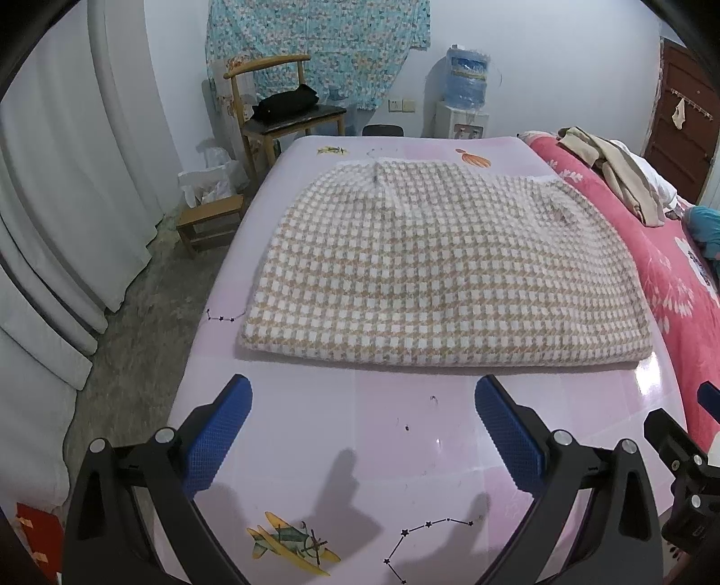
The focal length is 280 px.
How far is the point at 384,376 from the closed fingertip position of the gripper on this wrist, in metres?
0.080

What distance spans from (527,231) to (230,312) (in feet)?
0.971

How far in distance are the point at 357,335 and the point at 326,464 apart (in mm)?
96

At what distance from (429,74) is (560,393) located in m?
1.705

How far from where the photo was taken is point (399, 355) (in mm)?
196

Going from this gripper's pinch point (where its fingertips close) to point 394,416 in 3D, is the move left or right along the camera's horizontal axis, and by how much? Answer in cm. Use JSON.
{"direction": "right", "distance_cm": 2.5}

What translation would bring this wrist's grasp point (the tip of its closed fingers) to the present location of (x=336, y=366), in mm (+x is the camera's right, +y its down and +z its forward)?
(-18, 15, 80)

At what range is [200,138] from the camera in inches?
43.90

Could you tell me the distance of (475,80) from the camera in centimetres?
100.9

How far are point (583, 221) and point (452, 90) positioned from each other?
138.4 centimetres

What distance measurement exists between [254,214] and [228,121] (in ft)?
4.263

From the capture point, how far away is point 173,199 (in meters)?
1.144

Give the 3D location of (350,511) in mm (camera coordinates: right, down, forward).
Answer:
(-6, 137, 144)

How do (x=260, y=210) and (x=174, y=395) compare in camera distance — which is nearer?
(x=260, y=210)

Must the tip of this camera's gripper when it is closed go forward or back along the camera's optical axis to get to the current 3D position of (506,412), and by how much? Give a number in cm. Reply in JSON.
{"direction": "back", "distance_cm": 5.0}

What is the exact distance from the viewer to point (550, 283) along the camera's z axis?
0.646 feet

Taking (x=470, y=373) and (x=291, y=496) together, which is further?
(x=470, y=373)

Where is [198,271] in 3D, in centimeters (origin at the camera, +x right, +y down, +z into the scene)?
(-61.0, -11.7, 91.8)

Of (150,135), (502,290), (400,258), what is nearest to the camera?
(502,290)

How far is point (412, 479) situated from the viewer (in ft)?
0.512

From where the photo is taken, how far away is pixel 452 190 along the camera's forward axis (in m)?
0.259

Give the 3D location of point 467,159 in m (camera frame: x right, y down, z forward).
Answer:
(0.202, -0.268, 0.444)

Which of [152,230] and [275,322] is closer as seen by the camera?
[275,322]

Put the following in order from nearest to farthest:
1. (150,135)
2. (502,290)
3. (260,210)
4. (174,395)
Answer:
1. (502,290)
2. (260,210)
3. (174,395)
4. (150,135)

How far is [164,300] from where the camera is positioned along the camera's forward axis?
83.5 cm

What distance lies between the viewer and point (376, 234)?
0.241 meters

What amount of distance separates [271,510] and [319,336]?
0.135 m
